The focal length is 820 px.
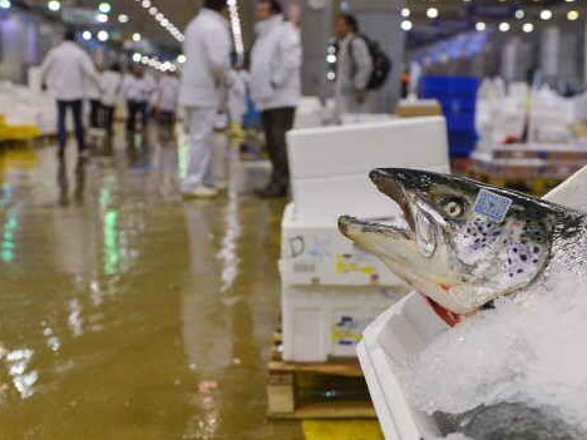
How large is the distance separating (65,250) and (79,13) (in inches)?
965

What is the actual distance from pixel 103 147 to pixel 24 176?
18.9 feet

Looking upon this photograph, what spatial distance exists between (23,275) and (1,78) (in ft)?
79.5

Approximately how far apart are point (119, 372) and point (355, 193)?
1227mm

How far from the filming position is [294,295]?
3.03 metres

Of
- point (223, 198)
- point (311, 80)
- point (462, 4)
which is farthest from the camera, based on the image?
point (462, 4)

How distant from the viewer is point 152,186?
9467mm

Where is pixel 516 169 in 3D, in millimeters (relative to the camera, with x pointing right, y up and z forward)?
(2351, 530, 8691)

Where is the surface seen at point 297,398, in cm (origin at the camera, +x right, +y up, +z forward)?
(2, -68, 314)

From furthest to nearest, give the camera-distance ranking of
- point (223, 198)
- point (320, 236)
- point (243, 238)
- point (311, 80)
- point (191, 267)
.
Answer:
1. point (311, 80)
2. point (223, 198)
3. point (243, 238)
4. point (191, 267)
5. point (320, 236)

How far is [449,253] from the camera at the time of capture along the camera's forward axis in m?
1.30

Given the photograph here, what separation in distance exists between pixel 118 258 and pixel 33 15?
36.9 m

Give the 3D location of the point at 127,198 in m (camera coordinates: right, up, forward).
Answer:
(-1.68, 0.22, 8.33)

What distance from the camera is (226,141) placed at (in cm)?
1880

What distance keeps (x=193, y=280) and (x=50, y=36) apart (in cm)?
3328

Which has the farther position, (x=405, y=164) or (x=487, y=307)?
(x=405, y=164)

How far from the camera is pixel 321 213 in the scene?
3.16 meters

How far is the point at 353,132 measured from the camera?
312 cm

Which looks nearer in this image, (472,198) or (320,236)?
(472,198)

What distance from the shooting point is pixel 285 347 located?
3052 millimetres

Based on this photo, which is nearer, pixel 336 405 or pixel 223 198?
pixel 336 405

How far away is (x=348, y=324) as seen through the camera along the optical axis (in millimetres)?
3033

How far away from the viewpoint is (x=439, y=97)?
12071mm
